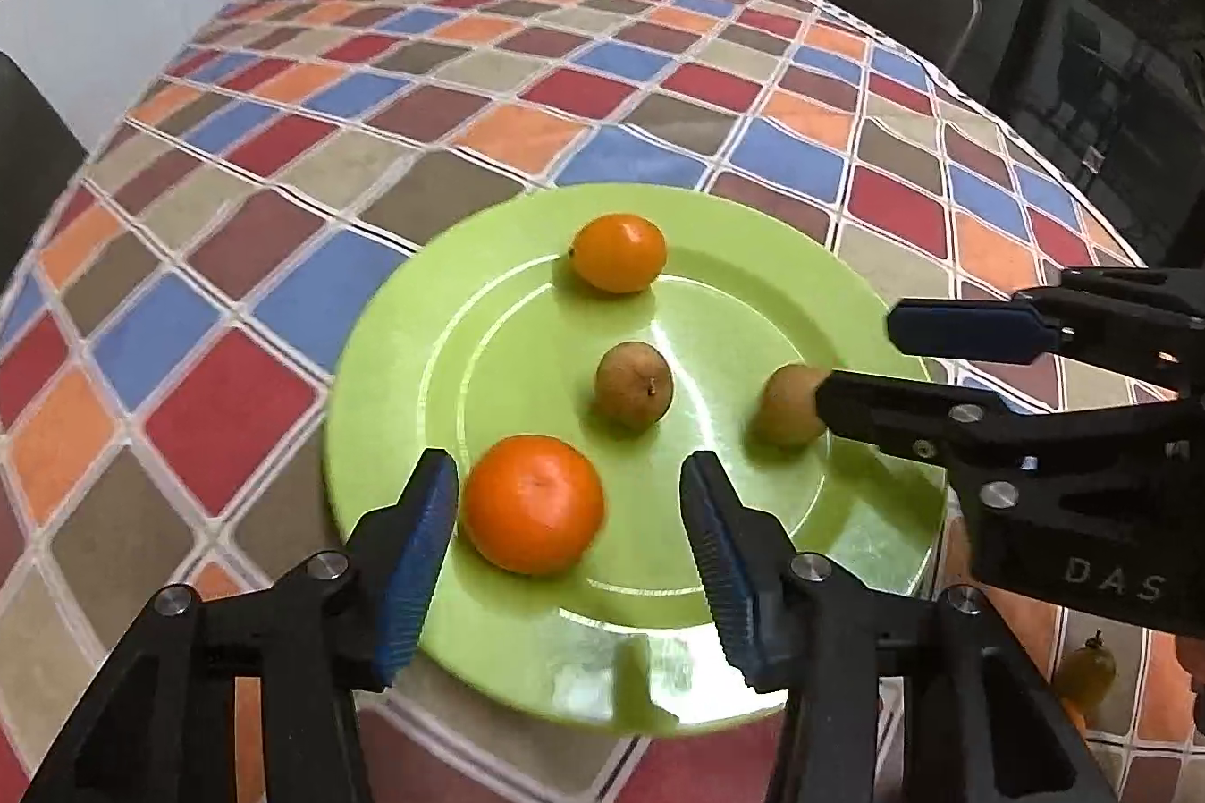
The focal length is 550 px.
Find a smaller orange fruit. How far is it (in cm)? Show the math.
Position in the image: (617, 254)
Endpoints: (570, 253), (667, 253)
Apparent span = 667 − 570 = 97 px
Physical span ≈ 3.9 cm
Depth = focal length × physical span ÷ apparent span = 550 × 3.9 ÷ 97 = 22.1 cm
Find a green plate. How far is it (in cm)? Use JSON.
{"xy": [483, 339], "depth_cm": 20.6}
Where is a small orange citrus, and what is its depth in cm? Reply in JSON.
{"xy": [532, 500], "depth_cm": 13.6}
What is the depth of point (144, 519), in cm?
15.5
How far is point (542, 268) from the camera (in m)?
0.23
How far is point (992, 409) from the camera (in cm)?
9.3
